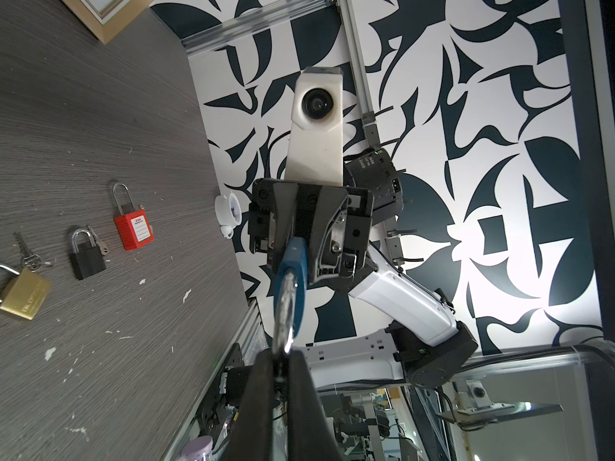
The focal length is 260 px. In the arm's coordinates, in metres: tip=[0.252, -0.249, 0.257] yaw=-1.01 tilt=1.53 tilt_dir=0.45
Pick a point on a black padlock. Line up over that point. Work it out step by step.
Black padlock: pixel (87, 263)
Going straight down, the gripper lands: left of the picture
Gap right in the picture ≈ 0.030 m
Gap up in the picture ≈ 0.164 m
Picture right, in the arm's axes = (cos(yaw), sin(yaw)) = (cos(-1.01), sin(-1.01)) = (0.532, -0.847)
Picture up, in the arm's axes = (-sin(yaw), cos(yaw)) = (0.847, 0.532)
Move = gap right · picture right + gap up · picture up = 0.030 · (0.532, -0.847) + 0.164 · (0.847, 0.532) = (0.155, 0.062) m
Goal = tip + move = (0.252, -0.249) + (0.155, 0.062) = (0.407, -0.187) m
Distance to move = √(0.155² + 0.062²) = 0.167 m
Lined up to begin with (within 0.02 m)? 0.167 ≥ 0.02, so no
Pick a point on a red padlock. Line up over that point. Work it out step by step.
Red padlock: pixel (136, 232)
Going straight down, the gripper lands: left of the picture
Gap right in the picture ≈ 0.050 m
Gap up in the picture ≈ 0.238 m
Picture right, in the arm's axes = (cos(yaw), sin(yaw)) = (cos(-1.01), sin(-1.01)) = (0.532, -0.847)
Picture up, in the arm's axes = (-sin(yaw), cos(yaw)) = (0.847, 0.532)
Move = gap right · picture right + gap up · picture up = 0.050 · (0.532, -0.847) + 0.238 · (0.847, 0.532) = (0.228, 0.084) m
Goal = tip + move = (0.252, -0.249) + (0.228, 0.084) = (0.480, -0.165) m
Distance to move = √(0.228² + 0.084²) = 0.243 m
Lined up to begin with (within 0.02 m)? 0.243 ≥ 0.02, so no
